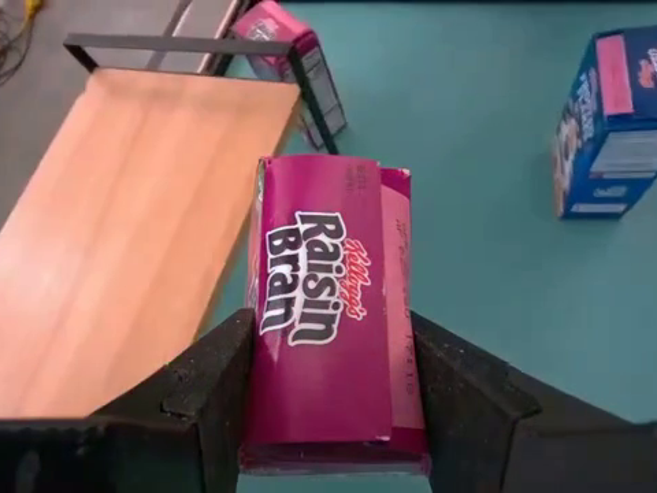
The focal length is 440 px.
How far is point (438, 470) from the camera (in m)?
0.08
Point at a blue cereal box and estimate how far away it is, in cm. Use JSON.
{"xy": [628, 125], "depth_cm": 24.4}
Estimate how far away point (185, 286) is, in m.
0.26
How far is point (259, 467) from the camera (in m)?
0.09
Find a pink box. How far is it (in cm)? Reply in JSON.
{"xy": [333, 408], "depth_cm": 7.8}
